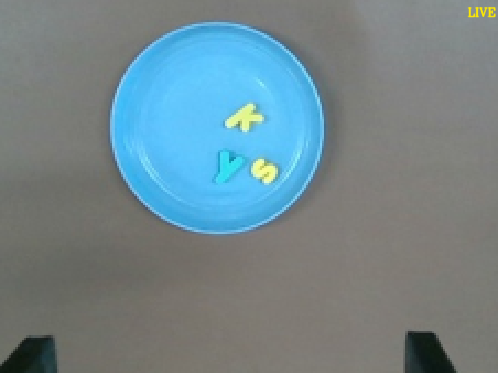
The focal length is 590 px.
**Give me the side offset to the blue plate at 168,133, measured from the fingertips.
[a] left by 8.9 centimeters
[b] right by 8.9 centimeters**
a

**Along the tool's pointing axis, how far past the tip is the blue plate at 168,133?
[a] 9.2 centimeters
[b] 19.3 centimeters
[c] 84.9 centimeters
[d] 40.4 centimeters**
d

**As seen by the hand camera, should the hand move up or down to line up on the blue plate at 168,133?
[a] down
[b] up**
b

